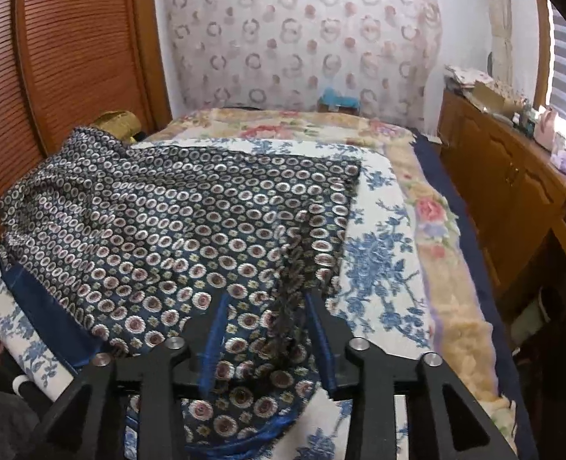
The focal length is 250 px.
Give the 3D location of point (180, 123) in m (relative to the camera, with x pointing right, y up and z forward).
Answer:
(-0.585, 0.621, 1.276)

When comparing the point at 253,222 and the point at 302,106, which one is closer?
the point at 253,222

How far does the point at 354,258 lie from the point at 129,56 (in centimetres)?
149.6

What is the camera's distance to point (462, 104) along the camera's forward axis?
130.0 cm

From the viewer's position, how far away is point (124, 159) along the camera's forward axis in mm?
384

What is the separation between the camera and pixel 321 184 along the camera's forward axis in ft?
0.948

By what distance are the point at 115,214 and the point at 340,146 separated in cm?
36.8

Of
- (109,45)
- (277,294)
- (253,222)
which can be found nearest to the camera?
(277,294)

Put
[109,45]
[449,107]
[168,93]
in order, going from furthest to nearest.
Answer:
[168,93] > [449,107] > [109,45]

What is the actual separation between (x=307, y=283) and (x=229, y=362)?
3.19 inches

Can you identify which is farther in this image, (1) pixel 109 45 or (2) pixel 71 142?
(1) pixel 109 45

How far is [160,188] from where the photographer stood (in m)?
0.309

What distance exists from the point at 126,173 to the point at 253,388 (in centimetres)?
37.2

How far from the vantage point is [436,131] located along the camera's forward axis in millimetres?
1822

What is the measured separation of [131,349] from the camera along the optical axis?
0.151 meters

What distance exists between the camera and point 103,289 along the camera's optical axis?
18.3cm

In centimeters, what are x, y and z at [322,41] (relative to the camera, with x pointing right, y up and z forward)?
(34.1, 149.4, 157.1)

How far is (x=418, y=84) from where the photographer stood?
158.6 cm

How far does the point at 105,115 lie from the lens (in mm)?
443

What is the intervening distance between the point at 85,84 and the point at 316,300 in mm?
1300

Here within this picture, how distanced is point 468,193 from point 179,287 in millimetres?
1728

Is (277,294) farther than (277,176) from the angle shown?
No

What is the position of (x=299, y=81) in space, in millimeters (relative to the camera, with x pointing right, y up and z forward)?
(158, 1231, 1837)
